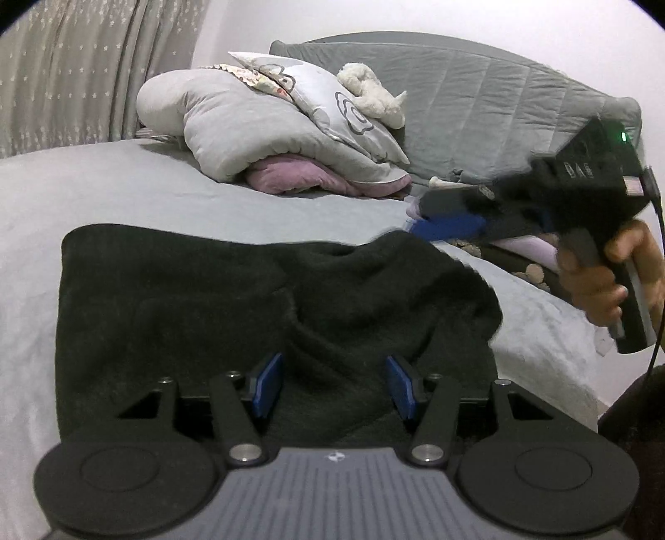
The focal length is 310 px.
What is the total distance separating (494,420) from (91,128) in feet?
8.186

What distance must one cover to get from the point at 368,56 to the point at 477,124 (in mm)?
584

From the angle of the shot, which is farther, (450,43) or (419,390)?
(450,43)

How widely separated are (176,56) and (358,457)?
8.896 feet

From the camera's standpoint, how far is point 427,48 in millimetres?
865

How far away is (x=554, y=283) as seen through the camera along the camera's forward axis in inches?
20.53

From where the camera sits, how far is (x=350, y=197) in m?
0.750

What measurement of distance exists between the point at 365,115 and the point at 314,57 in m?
0.788

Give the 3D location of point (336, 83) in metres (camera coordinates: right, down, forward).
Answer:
(0.002, -0.596, 0.758)

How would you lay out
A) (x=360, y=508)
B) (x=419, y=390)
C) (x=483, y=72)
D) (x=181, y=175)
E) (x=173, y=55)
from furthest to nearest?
(x=173, y=55), (x=483, y=72), (x=181, y=175), (x=419, y=390), (x=360, y=508)

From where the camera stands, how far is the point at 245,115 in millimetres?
597

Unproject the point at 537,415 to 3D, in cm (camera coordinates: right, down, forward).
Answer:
(5.9, 3.7, 7.1)

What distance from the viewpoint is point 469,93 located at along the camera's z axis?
2.631 ft

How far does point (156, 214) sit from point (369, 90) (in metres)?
0.745

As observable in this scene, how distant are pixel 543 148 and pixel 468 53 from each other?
0.452 m

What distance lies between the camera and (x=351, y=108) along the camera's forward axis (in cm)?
71.1

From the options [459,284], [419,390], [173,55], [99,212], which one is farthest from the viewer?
[173,55]

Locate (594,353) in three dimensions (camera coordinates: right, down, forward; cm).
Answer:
(41.1, 10.3, 35.7)

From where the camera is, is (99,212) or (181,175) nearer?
(99,212)

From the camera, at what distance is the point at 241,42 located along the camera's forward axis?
5.340 feet

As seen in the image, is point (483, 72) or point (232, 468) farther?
point (483, 72)

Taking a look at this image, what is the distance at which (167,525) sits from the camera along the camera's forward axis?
0.034 metres

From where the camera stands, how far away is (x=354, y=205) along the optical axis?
0.672 metres
